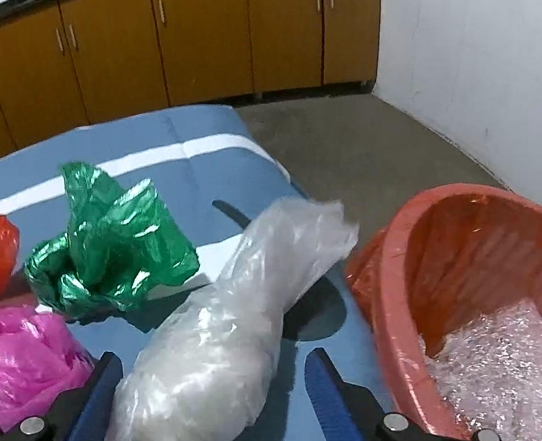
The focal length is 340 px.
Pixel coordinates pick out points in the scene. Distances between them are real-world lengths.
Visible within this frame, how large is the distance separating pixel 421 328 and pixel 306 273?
22.9 centimetres

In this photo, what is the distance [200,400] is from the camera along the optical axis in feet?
0.279

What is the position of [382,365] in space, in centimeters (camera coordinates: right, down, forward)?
(5.1, 6.0, 13.4)

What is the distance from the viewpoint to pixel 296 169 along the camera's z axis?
1.200 metres

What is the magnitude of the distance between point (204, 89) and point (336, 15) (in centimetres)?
77.7

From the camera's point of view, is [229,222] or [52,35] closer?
[229,222]

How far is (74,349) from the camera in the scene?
10.3 centimetres

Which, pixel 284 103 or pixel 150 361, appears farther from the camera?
pixel 284 103

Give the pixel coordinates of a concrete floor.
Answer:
(371, 153)

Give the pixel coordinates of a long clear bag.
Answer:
(215, 369)

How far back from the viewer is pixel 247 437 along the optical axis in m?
0.107

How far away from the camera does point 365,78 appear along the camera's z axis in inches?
69.94

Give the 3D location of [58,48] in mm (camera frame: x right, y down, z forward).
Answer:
(-827, -755, 1084)

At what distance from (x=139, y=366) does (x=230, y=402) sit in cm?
3.1

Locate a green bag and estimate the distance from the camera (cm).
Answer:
(110,246), 13.4 cm

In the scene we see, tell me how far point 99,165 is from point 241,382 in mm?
242

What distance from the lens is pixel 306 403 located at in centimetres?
11.8

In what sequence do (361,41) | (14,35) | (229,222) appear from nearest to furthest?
1. (229,222)
2. (14,35)
3. (361,41)

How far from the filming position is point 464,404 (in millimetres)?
202

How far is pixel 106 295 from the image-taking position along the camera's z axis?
0.462 feet
